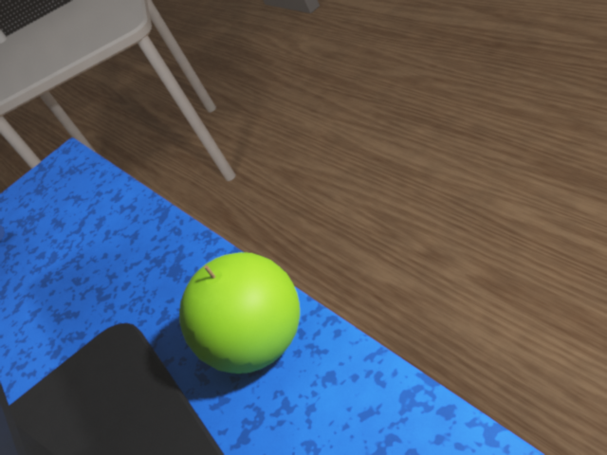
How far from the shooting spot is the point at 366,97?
1874 millimetres

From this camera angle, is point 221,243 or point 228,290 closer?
point 228,290

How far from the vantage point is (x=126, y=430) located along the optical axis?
18.78 inches

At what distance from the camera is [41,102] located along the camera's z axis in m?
2.75

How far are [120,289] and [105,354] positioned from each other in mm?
79

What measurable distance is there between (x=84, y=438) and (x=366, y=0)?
198.5 centimetres

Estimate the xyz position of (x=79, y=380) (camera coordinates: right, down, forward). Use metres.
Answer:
(-0.164, 0.112, 0.530)

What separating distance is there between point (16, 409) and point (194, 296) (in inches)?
7.64

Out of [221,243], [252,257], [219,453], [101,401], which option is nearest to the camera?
[219,453]

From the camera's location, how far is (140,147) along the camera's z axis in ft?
7.16

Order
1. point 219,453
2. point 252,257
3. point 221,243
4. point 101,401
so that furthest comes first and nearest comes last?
1. point 221,243
2. point 101,401
3. point 252,257
4. point 219,453

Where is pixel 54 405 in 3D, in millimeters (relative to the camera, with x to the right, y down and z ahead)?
(-180, 128, 523)

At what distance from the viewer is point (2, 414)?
41.5cm

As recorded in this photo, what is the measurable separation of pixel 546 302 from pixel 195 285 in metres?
0.91

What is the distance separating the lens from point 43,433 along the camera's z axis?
507 mm

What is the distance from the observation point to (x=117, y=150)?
7.326 ft

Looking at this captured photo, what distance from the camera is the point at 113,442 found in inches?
18.69

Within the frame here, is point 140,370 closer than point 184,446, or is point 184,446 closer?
point 184,446

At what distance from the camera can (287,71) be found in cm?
213.9

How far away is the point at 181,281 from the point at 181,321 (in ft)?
0.41

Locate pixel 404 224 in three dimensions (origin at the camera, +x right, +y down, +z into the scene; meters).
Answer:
(0.208, -0.007, 1.490)

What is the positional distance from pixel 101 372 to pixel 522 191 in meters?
1.08

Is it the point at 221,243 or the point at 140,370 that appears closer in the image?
the point at 140,370
